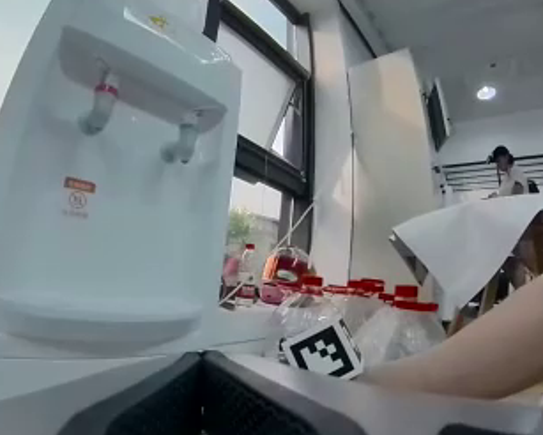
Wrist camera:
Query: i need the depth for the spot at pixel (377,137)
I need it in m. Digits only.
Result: 1.51
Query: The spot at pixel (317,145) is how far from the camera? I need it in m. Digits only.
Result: 1.75
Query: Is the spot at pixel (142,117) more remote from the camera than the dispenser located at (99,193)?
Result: Yes.
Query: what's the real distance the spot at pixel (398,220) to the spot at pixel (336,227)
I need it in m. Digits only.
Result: 0.34
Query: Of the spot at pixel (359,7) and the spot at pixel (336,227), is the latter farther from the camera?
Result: No.
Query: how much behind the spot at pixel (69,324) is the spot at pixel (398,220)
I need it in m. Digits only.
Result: 1.19
